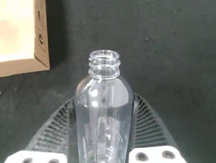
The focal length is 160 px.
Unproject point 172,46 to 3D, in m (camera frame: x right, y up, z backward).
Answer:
(0.091, 0.049, -0.230)

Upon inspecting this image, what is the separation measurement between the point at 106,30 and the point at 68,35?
0.054 m

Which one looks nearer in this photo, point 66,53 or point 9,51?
point 9,51

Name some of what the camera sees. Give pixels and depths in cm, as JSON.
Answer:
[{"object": "uncapped bottle", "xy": [103, 111], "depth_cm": 11.2}]

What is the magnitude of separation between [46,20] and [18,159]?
21.4 centimetres

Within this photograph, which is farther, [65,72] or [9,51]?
[65,72]

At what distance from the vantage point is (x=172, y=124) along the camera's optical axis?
20.5 centimetres

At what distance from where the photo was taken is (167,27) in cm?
23.8

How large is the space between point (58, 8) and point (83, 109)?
194 mm

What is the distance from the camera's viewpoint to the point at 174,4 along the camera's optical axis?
24.7 cm

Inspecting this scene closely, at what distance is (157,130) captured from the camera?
93 mm

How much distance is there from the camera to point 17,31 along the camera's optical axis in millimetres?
181

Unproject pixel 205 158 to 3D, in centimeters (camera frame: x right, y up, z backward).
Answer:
(11.8, -9.2, -19.6)

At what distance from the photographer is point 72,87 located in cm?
21.8

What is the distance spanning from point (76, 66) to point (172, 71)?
5.19 inches

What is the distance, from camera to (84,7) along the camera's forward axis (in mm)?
247

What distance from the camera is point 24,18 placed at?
0.610 feet

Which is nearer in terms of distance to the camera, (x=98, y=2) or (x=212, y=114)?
(x=212, y=114)
